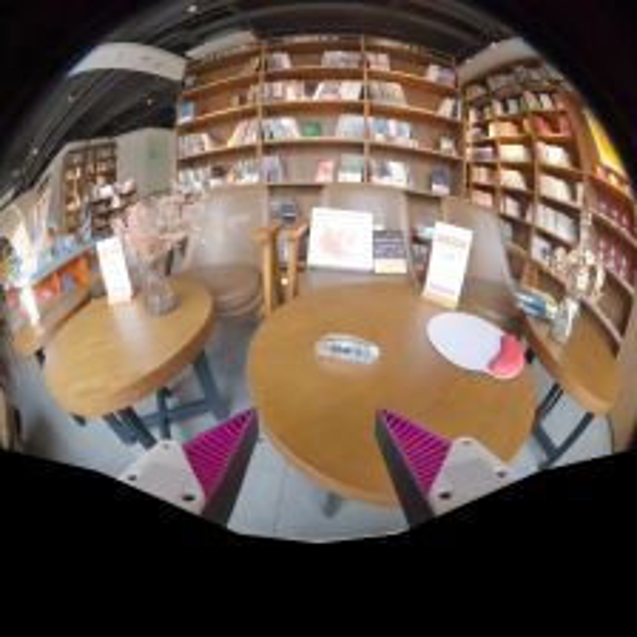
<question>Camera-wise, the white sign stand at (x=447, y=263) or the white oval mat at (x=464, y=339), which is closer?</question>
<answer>The white oval mat.</answer>
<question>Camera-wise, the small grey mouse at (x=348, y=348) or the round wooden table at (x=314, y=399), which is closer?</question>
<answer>The round wooden table.</answer>
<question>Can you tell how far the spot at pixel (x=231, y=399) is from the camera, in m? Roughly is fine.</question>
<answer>1.03 meters.</answer>
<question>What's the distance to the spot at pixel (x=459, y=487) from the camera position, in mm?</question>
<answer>62 millimeters.</answer>
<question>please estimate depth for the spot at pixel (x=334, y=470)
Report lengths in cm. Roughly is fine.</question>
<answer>26 centimeters.</answer>
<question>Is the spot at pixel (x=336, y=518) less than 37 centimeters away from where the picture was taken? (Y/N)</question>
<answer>N.</answer>
